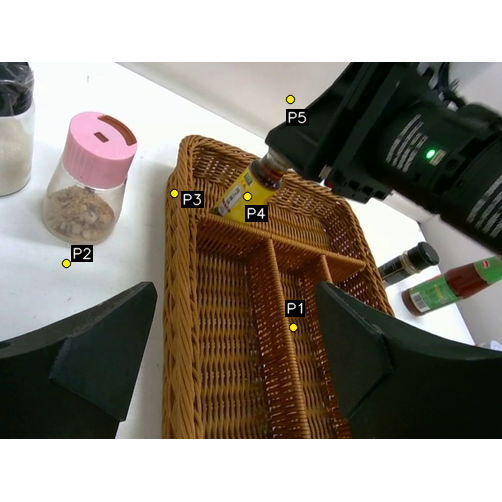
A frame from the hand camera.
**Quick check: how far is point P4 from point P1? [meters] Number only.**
0.165

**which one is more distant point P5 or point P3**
point P5

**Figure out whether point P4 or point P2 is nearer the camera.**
point P2

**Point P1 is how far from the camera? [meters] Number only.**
0.368

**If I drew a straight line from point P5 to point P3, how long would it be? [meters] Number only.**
0.341

